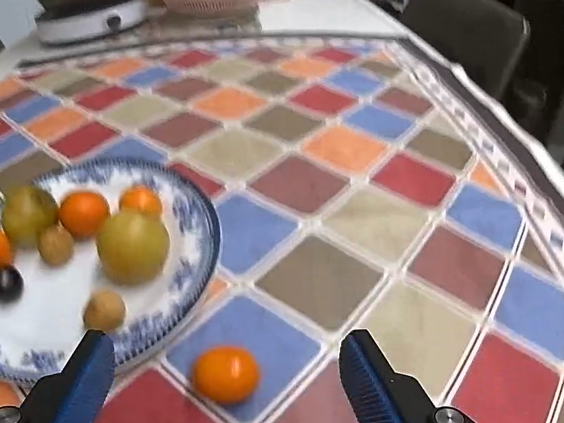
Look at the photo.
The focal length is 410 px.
Seen from the reverse side of a transparent slide of this photo, which side of the big yellow-green fruit located at x=134, y=239 is the small orange located at x=226, y=371 on: left or right? -> left
With pixel rows counted downward from the top edge, which has the smaller row number, the big yellow-green fruit located at x=134, y=239 or the small orange located at x=226, y=371? -> the big yellow-green fruit
Measured horizontally, which side edge of the photo is a shorter distance from the blue-and-white plate located at x=23, y=341: right or left? -> left
Does dragging the blue-and-white plate located at x=23, y=341 leftward take it away from the middle of the image? -> yes
Suppose each object is pasted where the other one was. Is the big yellow-green fruit located at x=134, y=239 now to the right or left of the small orange located at x=226, y=371? -> right
